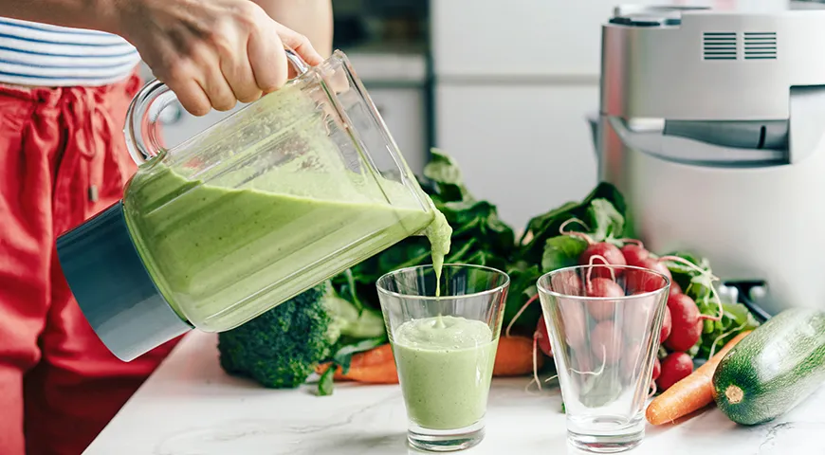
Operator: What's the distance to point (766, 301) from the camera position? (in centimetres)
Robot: 128.4 centimeters
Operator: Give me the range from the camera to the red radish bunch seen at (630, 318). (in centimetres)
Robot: 104.0 centimeters
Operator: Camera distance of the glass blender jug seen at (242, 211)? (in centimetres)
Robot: 98.3 centimeters
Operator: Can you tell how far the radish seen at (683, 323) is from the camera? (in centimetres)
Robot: 116.4 centimeters
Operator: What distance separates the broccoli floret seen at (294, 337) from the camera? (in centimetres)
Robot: 119.3 centimeters
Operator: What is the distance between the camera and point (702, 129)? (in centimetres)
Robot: 129.1 centimeters
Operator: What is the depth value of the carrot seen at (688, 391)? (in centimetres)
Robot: 111.5 centimeters
